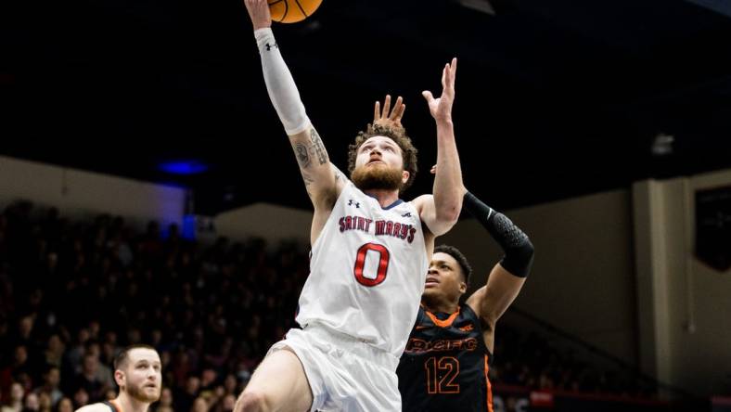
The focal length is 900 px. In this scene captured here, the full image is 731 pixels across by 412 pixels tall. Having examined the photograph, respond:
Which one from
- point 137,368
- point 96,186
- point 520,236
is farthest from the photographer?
point 96,186

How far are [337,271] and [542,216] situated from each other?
752 inches

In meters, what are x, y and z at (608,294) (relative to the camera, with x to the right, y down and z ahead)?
(5.74, 2.10, 21.25)

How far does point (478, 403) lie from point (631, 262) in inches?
657

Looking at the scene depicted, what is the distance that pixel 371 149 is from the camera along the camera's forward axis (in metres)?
4.44

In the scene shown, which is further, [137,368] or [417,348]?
[137,368]

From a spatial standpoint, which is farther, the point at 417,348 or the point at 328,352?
the point at 417,348

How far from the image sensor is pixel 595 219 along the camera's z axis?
21.6 metres

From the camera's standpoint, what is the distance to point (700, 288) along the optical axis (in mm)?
19484

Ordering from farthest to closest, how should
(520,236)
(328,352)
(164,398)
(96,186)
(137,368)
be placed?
(96,186)
(164,398)
(137,368)
(520,236)
(328,352)

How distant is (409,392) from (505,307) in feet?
2.58

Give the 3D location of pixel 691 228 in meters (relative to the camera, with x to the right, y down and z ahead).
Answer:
(7.15, 0.50, 19.70)

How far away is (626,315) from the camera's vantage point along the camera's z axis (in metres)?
20.8

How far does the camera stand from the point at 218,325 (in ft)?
48.9

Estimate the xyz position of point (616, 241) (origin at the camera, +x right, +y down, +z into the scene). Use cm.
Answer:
(591, 84, 2117)

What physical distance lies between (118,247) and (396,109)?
12.1m

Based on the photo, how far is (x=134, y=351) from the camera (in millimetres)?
6336

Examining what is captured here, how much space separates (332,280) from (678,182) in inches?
693

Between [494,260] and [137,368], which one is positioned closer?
[137,368]

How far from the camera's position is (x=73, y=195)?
18.2 metres

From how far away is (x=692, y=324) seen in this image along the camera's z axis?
1944 centimetres

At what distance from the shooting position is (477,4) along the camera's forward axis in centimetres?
1253

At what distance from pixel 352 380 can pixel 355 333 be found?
0.67ft
